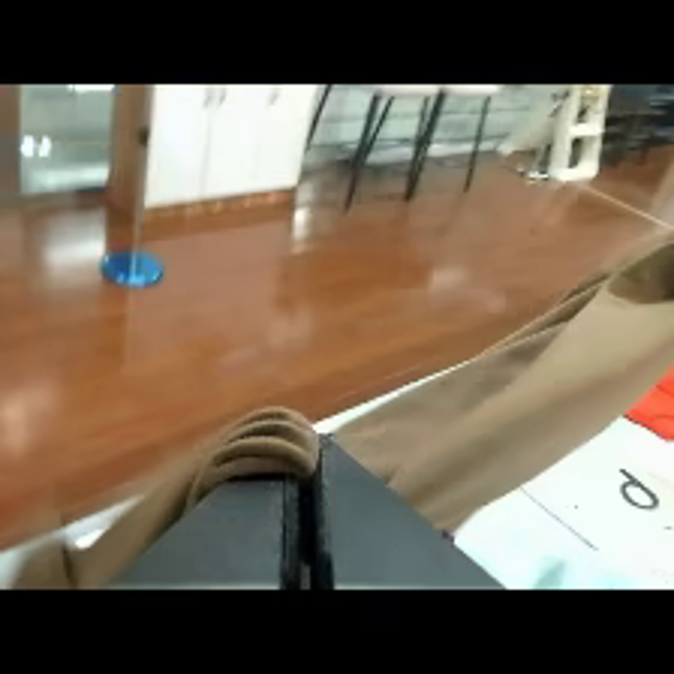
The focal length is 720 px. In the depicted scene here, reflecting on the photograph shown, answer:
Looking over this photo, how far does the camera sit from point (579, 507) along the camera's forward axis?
3.551ft

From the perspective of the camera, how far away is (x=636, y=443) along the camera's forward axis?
124.9 cm

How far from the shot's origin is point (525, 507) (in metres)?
1.056

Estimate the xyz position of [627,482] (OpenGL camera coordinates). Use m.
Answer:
(0.499, -0.214, -1.152)

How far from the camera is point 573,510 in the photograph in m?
1.072

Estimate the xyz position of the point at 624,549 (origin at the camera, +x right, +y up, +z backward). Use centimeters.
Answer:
(43.8, -28.4, -102.1)

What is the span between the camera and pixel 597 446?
1.222 m

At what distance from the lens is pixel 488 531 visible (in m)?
0.997

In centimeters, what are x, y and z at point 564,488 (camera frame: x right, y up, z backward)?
(38.4, -21.6, -111.1)

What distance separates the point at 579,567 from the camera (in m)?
0.972

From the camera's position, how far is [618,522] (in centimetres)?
106.9

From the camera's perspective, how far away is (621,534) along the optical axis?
3.433 ft
